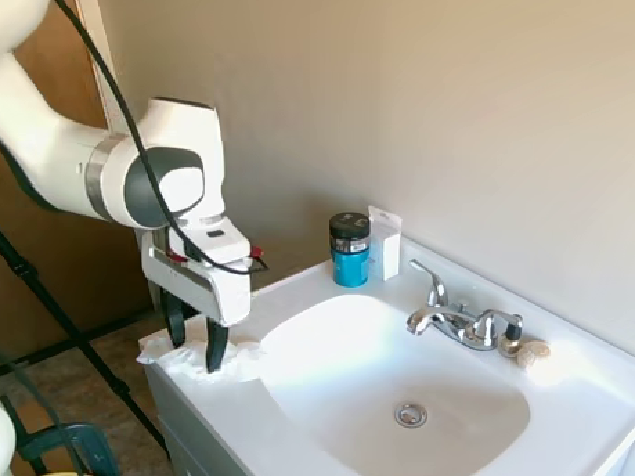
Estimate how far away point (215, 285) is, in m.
0.644
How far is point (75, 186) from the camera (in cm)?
54.9
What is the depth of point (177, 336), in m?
0.784
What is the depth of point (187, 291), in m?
0.703
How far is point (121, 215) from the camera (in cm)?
55.4
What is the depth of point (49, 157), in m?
0.552
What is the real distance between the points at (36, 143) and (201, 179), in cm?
15.8
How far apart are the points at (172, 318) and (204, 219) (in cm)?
18.9
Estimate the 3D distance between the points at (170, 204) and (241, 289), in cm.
13.9
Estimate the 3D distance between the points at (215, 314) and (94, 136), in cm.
23.5
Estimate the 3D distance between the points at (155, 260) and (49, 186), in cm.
19.3
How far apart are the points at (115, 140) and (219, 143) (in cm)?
12.4
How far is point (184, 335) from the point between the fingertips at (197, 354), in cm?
4.2
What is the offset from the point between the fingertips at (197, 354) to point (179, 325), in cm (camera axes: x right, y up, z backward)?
-2.8, 4.1, -0.7
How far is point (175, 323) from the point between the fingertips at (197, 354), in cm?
5.5
